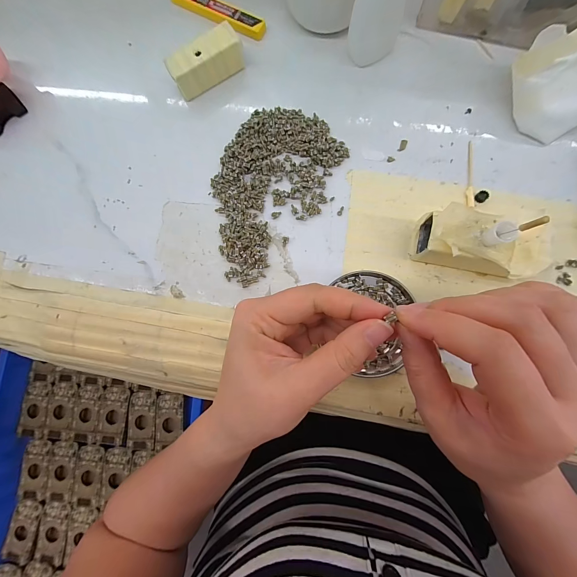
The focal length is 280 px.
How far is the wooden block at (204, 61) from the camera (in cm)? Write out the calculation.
Edge pixels: (173, 80), (240, 39)
Physical size: about 7.0 cm
Size in pixels = sqrt((240 - 173)^2 + (80 - 39)^2) = 79 px
Distance from the camera = focal length * physical size / size in pixels = 280 * 7.0 / 79 = 24.8 cm
